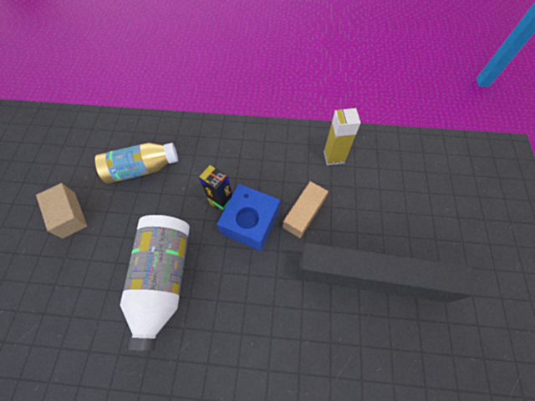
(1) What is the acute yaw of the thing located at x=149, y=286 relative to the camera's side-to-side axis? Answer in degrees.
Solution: approx. 88 deg
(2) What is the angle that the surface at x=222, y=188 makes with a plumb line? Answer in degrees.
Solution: approx. 1 deg
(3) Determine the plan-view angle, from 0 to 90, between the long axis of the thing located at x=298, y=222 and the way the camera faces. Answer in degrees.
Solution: approx. 34 deg
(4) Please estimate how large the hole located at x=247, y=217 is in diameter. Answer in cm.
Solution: approx. 3.3 centimeters
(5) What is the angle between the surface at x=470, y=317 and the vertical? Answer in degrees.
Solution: approx. 90 deg
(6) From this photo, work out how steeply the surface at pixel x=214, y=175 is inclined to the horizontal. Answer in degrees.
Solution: approx. 0 deg
